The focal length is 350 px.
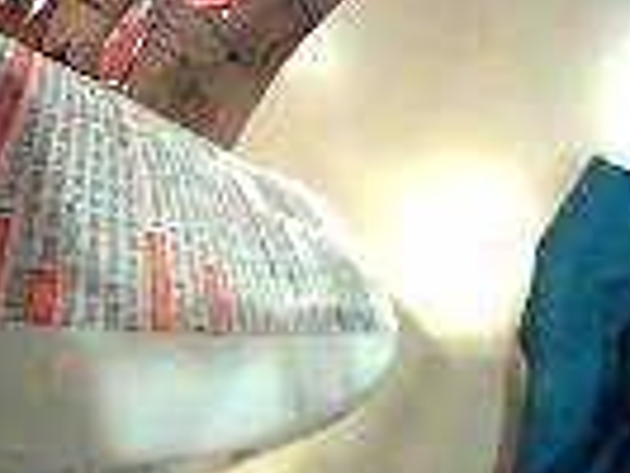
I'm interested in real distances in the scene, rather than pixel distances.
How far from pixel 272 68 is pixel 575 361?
1580 mm

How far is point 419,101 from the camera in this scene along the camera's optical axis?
28.2 cm

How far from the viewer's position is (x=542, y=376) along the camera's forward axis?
0.168 m

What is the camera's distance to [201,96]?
165.9 cm

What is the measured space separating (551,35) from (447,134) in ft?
0.435

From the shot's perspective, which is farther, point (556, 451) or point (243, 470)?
point (243, 470)

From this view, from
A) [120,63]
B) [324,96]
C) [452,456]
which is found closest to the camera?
[452,456]

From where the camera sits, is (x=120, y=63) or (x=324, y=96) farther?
(x=120, y=63)

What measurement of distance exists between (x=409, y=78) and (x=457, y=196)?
0.392ft

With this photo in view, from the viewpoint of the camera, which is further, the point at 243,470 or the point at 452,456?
the point at 243,470

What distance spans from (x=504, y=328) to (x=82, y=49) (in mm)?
3901

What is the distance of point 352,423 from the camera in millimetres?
234

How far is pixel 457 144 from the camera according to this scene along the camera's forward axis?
10.13 inches

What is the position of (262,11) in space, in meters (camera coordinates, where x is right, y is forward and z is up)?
(-0.259, 1.654, 1.165)

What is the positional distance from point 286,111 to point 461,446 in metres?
0.321

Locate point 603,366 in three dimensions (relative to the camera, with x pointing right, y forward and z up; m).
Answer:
(0.154, 0.152, -0.069)

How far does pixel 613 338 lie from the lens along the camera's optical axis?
0.504 feet

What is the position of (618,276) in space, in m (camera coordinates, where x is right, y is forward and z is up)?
(0.165, 0.159, -0.022)

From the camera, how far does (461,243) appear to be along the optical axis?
237 mm

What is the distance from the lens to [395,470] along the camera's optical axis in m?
0.211

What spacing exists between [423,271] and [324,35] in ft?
0.890

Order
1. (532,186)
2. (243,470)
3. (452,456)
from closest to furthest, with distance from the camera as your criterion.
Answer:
(452,456)
(532,186)
(243,470)

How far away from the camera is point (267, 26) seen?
5.226ft
